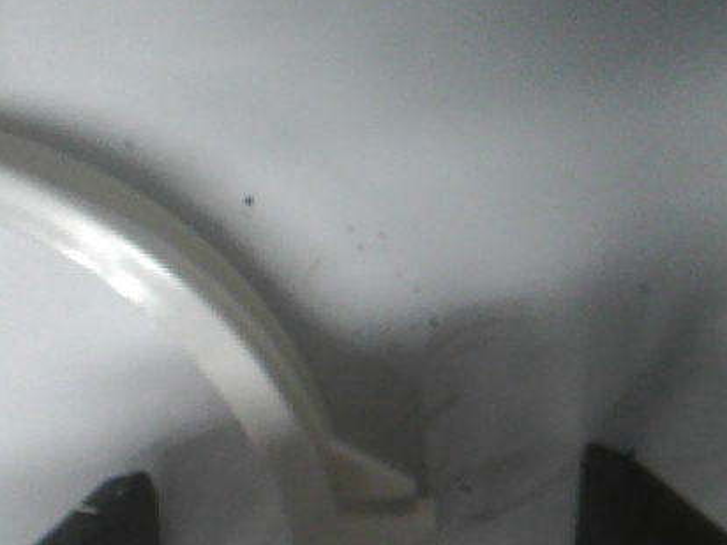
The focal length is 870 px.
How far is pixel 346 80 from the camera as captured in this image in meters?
0.12

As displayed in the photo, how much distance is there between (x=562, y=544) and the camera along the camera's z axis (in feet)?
0.42

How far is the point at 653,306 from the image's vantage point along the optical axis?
12.1 cm

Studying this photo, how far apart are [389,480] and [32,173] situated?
0.194 ft

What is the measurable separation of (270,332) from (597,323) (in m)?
0.05

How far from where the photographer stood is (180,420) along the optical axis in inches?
4.89

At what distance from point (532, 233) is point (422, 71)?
2.6cm

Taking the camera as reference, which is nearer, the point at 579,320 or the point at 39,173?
the point at 39,173

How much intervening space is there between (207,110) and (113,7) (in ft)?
0.06

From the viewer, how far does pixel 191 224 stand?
0.388 ft

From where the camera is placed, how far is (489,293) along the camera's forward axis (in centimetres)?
12.1

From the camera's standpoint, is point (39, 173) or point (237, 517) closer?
point (39, 173)

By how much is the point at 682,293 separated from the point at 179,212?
0.230 feet

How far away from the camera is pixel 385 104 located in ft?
0.38

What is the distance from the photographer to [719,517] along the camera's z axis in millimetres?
128

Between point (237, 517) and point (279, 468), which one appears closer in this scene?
point (279, 468)

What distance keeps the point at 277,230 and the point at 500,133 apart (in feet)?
0.11

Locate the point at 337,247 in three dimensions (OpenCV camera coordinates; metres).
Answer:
(-0.004, -0.003, 0.119)

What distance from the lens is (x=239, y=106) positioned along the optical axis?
11.5 cm

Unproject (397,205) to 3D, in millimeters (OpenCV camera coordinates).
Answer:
(5, -9, 118)

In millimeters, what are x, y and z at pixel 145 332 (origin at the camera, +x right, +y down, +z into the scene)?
(-31, 8, 121)
